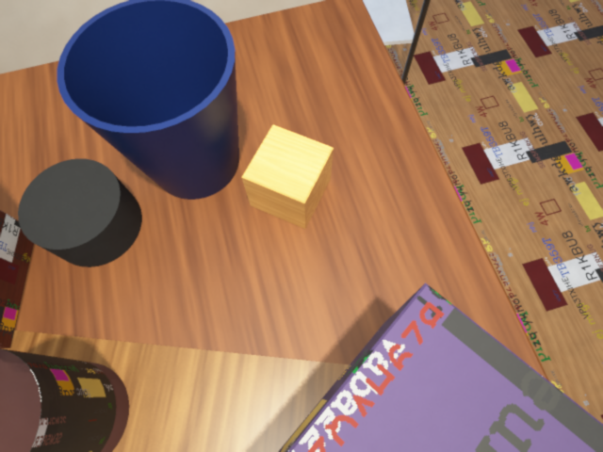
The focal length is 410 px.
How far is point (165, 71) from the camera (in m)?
0.22
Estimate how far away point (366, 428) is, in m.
0.12
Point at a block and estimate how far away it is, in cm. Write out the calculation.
Location: (288, 175)
Opposite edges: (270, 214), (303, 137)
Span in pixels = √((303 - 270)² + (214 - 137)²) = 84 px
Physical span ≈ 4.7 cm
Depth = focal length · physical span / span in pixels = 410 · 4.7 / 84 = 22.9 cm
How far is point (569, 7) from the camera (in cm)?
146.2
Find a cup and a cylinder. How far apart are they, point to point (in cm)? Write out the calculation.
Cup: at (155, 85), depth ≈ 22.9 cm
Cylinder: at (80, 213), depth ≈ 21.0 cm
Difference across the image ≈ 7.9 cm
Depth difference = 22.9 - 21.0 = 1.9 cm
Straight-line distance = √(difference across the image² + depth difference²) = √(7.9² + 1.9²) = 8.1 cm
